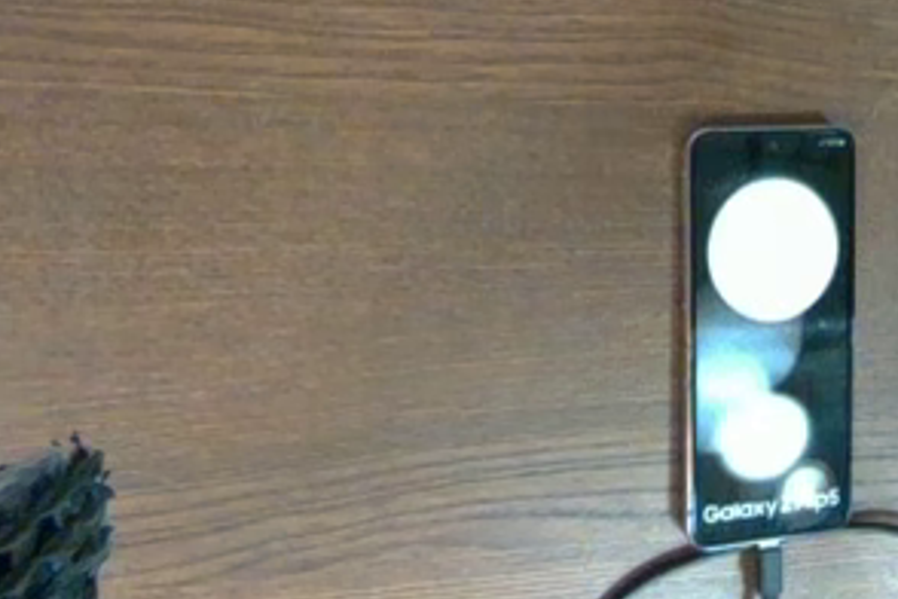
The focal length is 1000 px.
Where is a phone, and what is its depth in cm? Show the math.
Position in the image: (768, 191)
Edges: (766, 540), (770, 127)
Size in pixels = sqrt((770 - 766)^2 + (540 - 127)^2) = 413 px
Physical size: about 16.3 cm
Depth = focal length * physical size / size in pixels = 1000 * 16.3 / 413 = 39.5 cm
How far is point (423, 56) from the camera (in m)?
0.350
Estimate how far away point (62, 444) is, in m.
0.325
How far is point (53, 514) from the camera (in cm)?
8.7
